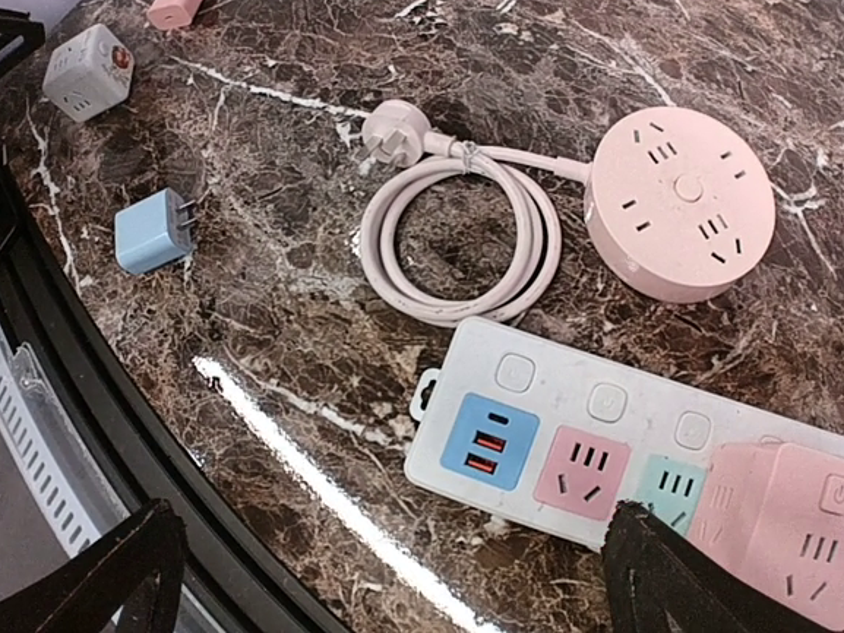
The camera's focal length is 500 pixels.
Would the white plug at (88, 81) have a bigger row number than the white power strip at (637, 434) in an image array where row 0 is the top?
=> No.
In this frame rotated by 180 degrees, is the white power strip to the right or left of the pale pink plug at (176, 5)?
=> Left.
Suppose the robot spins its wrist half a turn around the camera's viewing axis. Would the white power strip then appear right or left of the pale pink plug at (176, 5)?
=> Left.
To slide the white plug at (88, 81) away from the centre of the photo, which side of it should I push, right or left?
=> Right.
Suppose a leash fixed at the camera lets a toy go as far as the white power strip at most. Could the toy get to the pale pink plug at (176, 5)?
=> No.
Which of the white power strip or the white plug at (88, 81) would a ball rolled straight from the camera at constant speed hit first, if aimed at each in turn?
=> The white power strip.
